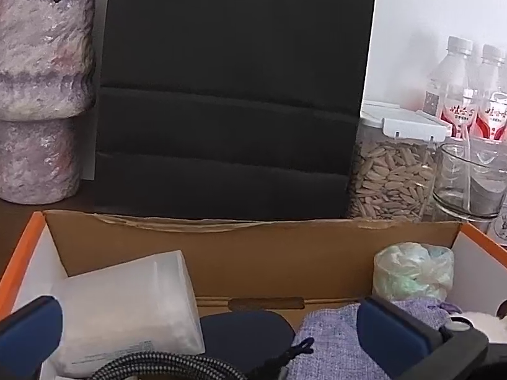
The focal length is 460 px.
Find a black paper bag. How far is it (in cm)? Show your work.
Position in the image: (232, 49)
Opposite edges: (101, 46), (365, 77)
Span in the image = sqrt((365 - 101)**2 + (77 - 46)**2) = 266 px
True span ~ 25.5 cm
Distance = focal length * true span / span in the image = 460 * 25.5 / 266 = 44.1 cm
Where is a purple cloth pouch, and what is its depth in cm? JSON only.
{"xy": [338, 366], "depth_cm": 22.5}
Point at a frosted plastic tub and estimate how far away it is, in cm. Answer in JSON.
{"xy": [130, 317], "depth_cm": 23.9}
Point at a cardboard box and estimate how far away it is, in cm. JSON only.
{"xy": [258, 248], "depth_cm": 32.1}
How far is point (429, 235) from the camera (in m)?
0.340
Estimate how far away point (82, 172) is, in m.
0.521
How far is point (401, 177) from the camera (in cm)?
47.1
